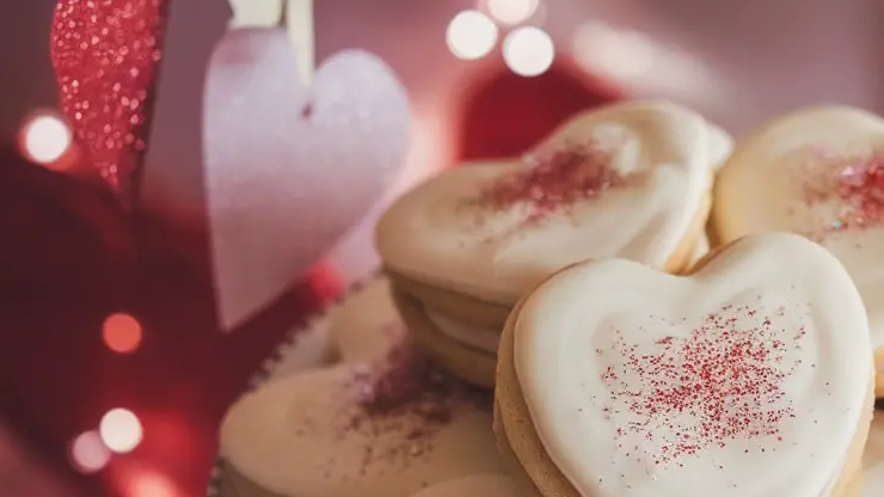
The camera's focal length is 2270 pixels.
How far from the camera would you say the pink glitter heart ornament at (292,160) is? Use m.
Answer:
approximately 0.613 m
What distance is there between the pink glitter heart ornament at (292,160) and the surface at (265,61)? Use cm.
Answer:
approximately 3.1 cm
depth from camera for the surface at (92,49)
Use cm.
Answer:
approximately 55.0 cm
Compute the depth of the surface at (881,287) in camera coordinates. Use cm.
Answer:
approximately 50.3 cm
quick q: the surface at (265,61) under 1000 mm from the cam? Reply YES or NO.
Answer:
YES
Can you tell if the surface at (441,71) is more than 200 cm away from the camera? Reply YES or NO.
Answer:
NO
